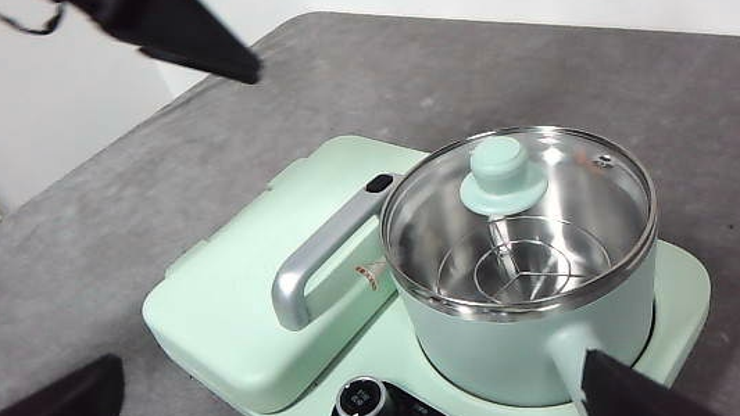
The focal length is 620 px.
**How far should the hand move laterally to line up with the pot located at column 518, row 232? Give it in centimetres. Reply in plain English.**
Estimate: 10.3 cm right.

**Need depth of the pot located at column 518, row 232 from the camera. Give it in centimetres. Reply in plain English.**
Looks like 39.1 cm.

